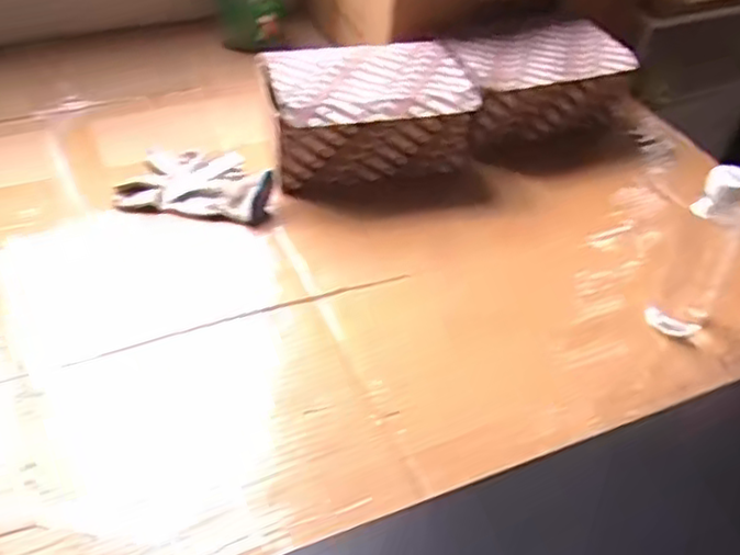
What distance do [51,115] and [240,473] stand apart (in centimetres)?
59.8

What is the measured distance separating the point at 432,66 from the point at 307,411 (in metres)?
0.480

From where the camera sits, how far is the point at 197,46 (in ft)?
3.538

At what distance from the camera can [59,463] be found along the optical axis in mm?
595

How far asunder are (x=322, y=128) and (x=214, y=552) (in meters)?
0.461

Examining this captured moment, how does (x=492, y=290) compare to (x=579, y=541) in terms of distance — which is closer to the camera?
(x=579, y=541)

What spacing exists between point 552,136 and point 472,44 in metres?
0.171

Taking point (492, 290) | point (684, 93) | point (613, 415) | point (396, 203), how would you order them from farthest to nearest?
1. point (684, 93)
2. point (396, 203)
3. point (492, 290)
4. point (613, 415)

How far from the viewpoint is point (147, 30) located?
3.610 feet

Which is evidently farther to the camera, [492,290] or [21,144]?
[21,144]

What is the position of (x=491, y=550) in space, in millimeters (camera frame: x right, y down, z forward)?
(106, 237, 631)

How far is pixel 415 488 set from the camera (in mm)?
603

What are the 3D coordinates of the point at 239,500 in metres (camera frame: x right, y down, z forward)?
(-0.103, 0.178, 0.576)

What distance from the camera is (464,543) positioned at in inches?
25.01

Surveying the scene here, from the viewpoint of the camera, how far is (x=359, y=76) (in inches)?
34.39

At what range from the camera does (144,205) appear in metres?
0.820

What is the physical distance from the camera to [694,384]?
718mm

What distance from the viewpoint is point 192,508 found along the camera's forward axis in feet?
1.867

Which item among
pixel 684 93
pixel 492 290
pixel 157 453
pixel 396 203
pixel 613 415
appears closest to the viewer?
pixel 157 453

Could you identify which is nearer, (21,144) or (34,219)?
(34,219)

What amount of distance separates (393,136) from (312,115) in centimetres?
11.4

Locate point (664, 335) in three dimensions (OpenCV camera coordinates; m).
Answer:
(0.306, 0.060, 0.753)

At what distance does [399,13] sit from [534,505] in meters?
0.630
